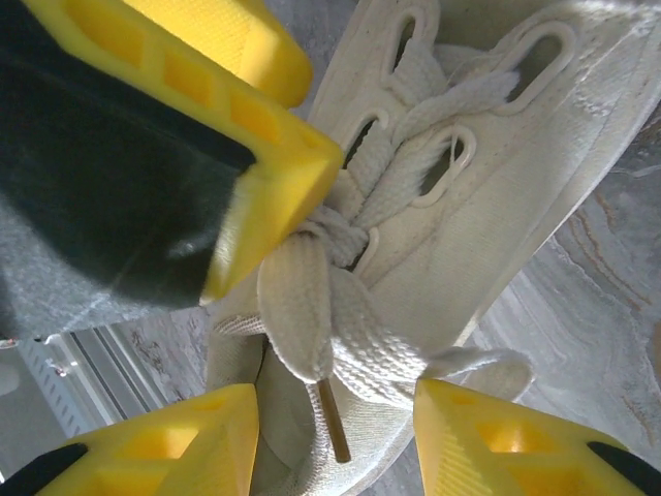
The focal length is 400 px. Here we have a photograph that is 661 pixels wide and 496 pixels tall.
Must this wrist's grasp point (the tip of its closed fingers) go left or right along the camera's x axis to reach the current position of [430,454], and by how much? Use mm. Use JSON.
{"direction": "right", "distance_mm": 19}

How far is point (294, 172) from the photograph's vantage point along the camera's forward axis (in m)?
0.067

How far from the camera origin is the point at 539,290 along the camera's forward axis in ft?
0.490

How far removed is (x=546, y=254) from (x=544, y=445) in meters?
0.098

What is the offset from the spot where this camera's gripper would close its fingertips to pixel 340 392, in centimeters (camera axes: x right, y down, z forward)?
(0.1, 0.3, 1.3)

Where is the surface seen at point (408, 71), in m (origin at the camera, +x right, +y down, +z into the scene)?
(0.021, -0.049, 0.110)

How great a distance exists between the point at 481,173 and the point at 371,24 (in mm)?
61

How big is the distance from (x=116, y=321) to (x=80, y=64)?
0.154 feet

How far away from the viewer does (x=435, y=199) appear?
0.104 meters

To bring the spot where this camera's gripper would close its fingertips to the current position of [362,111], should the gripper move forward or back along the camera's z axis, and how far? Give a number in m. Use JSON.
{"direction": "forward", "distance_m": 0.025}

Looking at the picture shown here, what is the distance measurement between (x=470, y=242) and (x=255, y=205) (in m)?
0.064

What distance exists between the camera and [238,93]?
0.215ft

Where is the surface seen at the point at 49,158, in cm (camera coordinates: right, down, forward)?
(-3.2, -1.0, 4.6)

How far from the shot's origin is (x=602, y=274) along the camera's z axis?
0.455 feet

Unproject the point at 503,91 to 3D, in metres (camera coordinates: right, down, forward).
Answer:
(0.042, -0.039, 0.099)

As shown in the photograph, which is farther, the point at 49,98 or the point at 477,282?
the point at 477,282

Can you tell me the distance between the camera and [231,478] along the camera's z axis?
73 millimetres

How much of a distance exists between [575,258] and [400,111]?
0.086 m

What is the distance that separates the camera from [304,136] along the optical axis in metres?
0.076

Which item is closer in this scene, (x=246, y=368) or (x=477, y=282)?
(x=477, y=282)

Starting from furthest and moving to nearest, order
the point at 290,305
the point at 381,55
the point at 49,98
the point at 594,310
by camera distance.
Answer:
the point at 594,310 → the point at 381,55 → the point at 290,305 → the point at 49,98

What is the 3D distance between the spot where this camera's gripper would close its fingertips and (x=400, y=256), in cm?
3.9

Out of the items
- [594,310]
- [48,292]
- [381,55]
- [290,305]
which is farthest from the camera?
[594,310]

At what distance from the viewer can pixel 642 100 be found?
101 mm

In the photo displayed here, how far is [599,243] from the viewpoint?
0.453ft

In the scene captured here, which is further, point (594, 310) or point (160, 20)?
point (594, 310)

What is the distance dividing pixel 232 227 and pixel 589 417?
152mm
